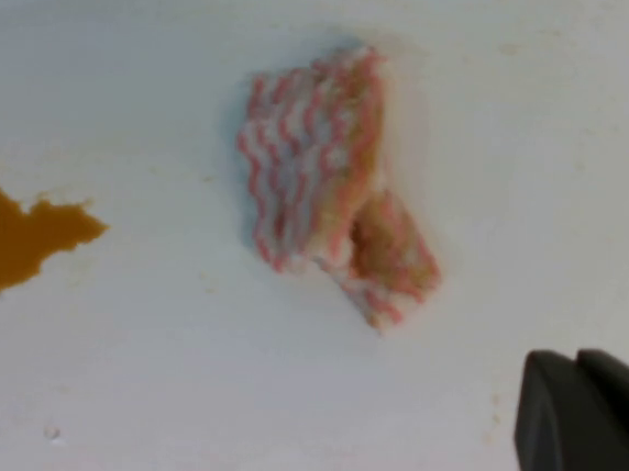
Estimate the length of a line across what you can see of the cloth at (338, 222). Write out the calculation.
Actual size ≈ 12.4 cm
Opposite edges: (298, 67), (361, 311)
Size in pixels = √((361 − 298)² + (311 − 67)²) = 252 px
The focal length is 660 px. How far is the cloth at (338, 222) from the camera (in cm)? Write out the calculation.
Depth = focal length × actual size ÷ size in pixels = 660 × 12.4 ÷ 252 = 32.5 cm
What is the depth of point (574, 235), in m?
0.298
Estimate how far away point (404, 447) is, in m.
0.304
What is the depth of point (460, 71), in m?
0.318
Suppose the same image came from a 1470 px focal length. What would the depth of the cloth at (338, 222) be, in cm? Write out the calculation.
Depth = focal length × actual size ÷ size in pixels = 1470 × 12.4 ÷ 252 = 72.3 cm
